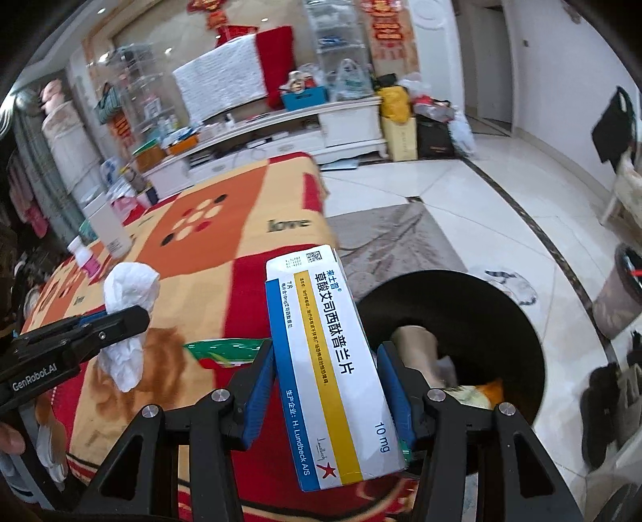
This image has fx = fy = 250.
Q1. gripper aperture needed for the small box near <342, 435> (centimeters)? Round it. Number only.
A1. 4

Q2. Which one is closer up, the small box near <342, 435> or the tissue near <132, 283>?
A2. small box

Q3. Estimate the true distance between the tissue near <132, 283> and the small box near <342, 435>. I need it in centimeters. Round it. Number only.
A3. 16

